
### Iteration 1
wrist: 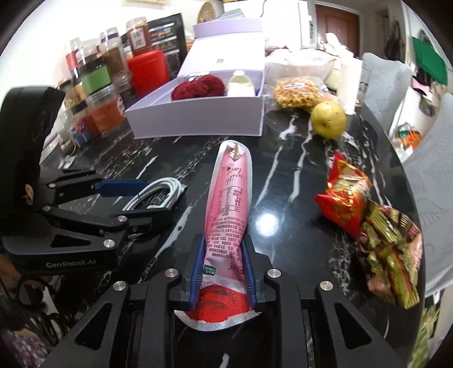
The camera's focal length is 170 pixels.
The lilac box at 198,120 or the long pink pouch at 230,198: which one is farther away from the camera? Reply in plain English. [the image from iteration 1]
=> Checking the lilac box at 198,120 against the long pink pouch at 230,198, the farther from the camera turns out to be the lilac box.
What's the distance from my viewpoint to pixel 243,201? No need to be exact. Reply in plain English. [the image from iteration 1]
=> Along the camera's viewing axis, pixel 243,201 is 5 in out.

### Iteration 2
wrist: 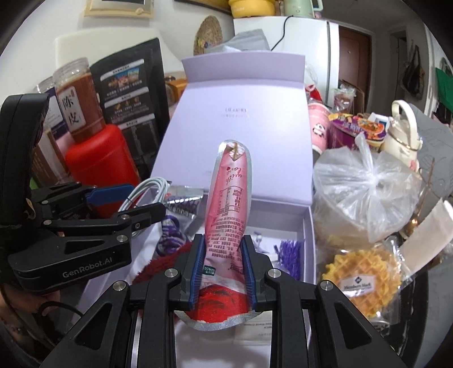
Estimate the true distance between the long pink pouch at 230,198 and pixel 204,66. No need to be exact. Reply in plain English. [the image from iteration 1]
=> distance from the long pink pouch at 230,198 to pixel 204,66 is roughly 16 in
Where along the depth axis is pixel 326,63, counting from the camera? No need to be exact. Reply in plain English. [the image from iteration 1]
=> Pixel 326,63 has a depth from the camera of 10 in.
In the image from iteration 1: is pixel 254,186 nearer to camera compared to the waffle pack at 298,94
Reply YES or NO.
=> YES
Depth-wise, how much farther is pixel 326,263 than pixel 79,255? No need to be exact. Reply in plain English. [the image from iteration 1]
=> Along the optical axis, pixel 326,263 lies beyond pixel 79,255 by 2 in.
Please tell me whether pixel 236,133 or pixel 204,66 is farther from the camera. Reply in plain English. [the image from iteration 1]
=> Of pixel 236,133 and pixel 204,66, the camera is farther from pixel 204,66.
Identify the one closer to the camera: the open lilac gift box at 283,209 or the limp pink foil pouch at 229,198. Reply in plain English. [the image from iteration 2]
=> Weighing the open lilac gift box at 283,209 against the limp pink foil pouch at 229,198 for camera distance, the nearer is the limp pink foil pouch.
